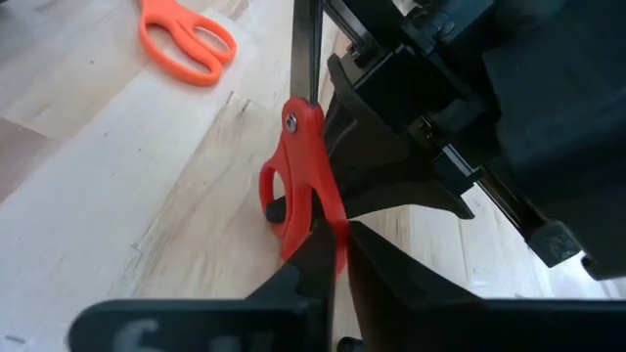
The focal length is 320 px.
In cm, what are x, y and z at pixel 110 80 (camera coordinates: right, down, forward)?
(-10.0, -4.8, 15.3)

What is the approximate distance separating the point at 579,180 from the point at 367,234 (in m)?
0.051

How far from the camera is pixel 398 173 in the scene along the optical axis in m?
0.128

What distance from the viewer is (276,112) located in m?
0.198

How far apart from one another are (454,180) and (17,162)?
16.6 cm

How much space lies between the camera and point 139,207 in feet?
0.416

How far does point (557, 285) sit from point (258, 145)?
248mm

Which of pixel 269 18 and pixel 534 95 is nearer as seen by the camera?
pixel 534 95

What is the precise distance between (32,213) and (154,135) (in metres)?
0.056

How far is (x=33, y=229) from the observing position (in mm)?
106

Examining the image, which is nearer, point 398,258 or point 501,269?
point 398,258

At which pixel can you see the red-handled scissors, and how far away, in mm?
(300,186), 115 mm

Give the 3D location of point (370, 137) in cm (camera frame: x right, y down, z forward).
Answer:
(2.0, -1.5, 11.6)

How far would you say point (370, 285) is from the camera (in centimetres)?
7.6

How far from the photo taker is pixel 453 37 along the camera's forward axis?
0.308ft

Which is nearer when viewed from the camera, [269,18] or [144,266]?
[144,266]

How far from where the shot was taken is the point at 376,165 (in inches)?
4.96

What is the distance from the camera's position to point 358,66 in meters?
0.108
